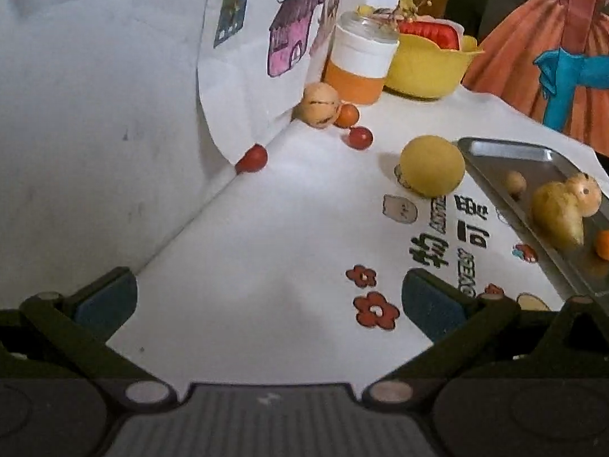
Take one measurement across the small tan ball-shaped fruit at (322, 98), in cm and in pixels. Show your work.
Real span ≈ 4.8 cm
Edge pixels: (311, 125), (328, 84)
Apparent span = √((328 − 311)² + (125 − 84)²) = 44 px
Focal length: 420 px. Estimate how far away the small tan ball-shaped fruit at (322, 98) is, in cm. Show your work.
Distance = focal length × real span ÷ apparent span = 420 × 4.8 ÷ 44 = 45.8 cm
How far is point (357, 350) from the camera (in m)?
0.219
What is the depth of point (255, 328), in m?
0.220
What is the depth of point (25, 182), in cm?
13.8
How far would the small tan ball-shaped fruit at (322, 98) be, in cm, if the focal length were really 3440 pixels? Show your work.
Distance = focal length × real span ÷ apparent span = 3440 × 4.8 ÷ 44 = 375.3 cm
